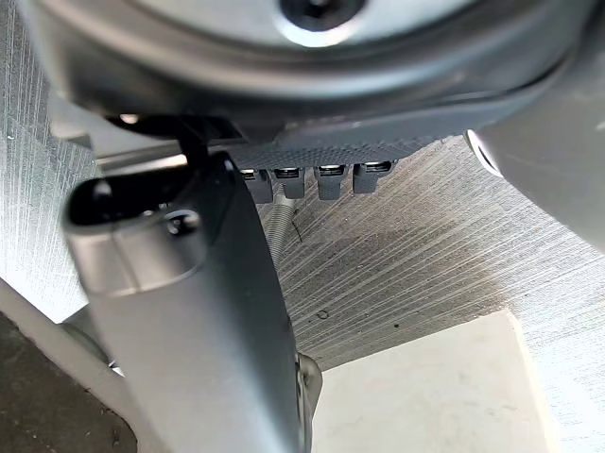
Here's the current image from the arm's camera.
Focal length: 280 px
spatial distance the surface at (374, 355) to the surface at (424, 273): 345 millimetres.
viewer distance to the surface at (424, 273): 717 millimetres.
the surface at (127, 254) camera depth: 48 millimetres.
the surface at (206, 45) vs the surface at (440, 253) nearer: The surface at (206, 45).
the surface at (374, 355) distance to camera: 894 millimetres.
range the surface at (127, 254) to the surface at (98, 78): 29 millimetres.
